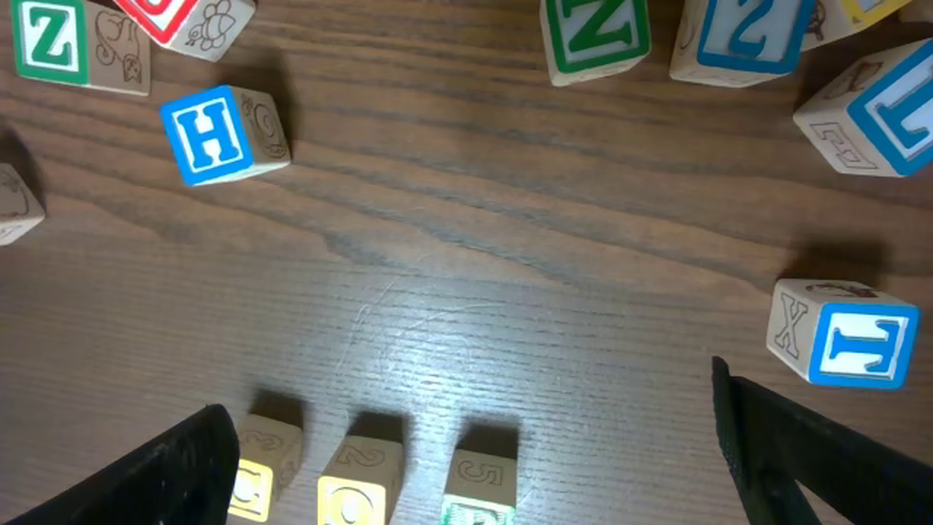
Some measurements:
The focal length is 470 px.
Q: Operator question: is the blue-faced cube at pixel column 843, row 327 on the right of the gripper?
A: yes
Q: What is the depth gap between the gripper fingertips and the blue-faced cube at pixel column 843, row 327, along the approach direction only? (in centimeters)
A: approximately 6.3 centimeters
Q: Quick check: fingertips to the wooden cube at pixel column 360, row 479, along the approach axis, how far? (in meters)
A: approximately 0.071 meters
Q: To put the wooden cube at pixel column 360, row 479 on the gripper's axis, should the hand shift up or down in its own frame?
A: down
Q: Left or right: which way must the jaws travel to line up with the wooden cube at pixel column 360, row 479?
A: left
